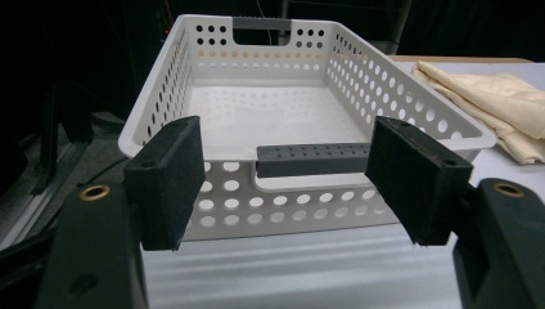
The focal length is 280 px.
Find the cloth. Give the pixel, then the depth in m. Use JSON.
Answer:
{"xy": [494, 102], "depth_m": 0.302}

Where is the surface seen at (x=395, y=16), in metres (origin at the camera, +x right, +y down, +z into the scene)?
(0.759, -0.847, 1.696)

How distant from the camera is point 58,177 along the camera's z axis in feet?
3.645

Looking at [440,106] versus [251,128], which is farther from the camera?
[251,128]

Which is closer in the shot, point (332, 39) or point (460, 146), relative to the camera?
point (460, 146)

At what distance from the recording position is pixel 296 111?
1.095 ft

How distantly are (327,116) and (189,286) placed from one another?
0.236 m

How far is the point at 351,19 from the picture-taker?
1673mm

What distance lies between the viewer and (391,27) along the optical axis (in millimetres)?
1732

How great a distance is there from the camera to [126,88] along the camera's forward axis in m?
1.376

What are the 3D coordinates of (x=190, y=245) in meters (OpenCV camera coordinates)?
(-0.053, 0.059, 0.181)

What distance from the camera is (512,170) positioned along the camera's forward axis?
0.272m

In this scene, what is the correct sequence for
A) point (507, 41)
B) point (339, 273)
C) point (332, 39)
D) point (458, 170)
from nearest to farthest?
point (458, 170)
point (339, 273)
point (332, 39)
point (507, 41)

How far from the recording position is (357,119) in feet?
1.018

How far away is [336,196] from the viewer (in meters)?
0.174

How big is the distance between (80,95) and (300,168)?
4.668ft

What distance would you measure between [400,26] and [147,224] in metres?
1.984

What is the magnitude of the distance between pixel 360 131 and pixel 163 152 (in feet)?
0.852
